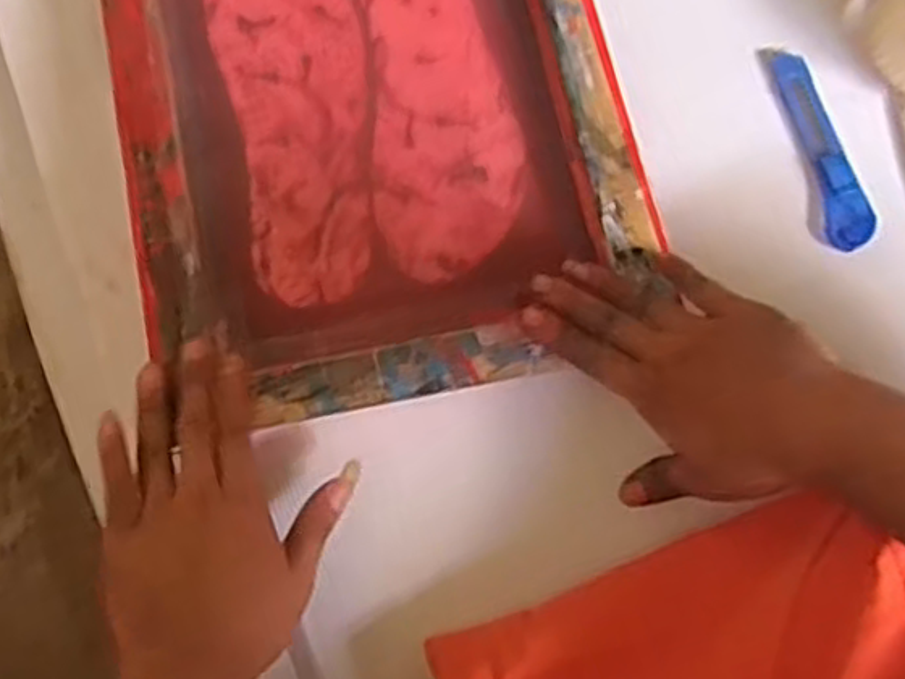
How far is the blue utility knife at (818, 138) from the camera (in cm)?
65.1
